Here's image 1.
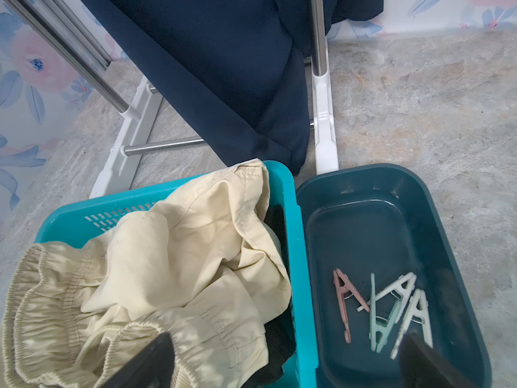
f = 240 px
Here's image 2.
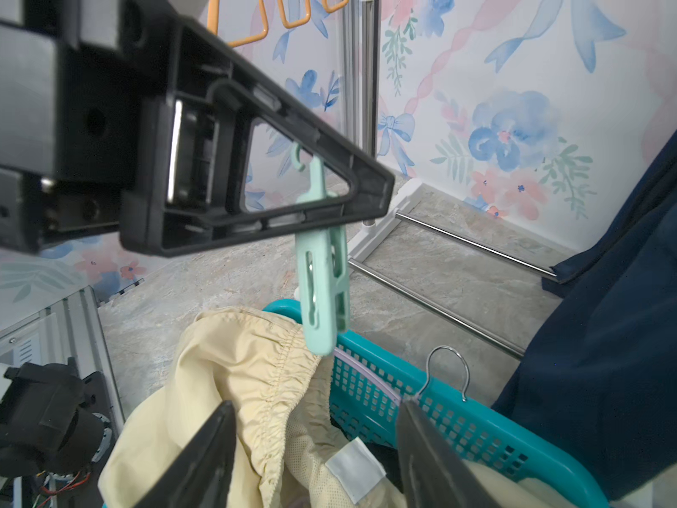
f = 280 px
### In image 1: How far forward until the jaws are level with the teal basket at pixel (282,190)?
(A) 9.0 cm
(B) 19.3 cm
(B)

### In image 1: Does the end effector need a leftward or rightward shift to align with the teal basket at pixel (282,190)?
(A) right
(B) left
(B)

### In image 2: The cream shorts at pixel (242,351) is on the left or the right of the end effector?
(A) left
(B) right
(A)

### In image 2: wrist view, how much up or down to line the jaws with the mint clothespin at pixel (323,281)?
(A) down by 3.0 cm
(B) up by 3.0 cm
(B)

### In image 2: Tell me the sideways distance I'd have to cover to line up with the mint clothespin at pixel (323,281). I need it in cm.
left by 0.1 cm

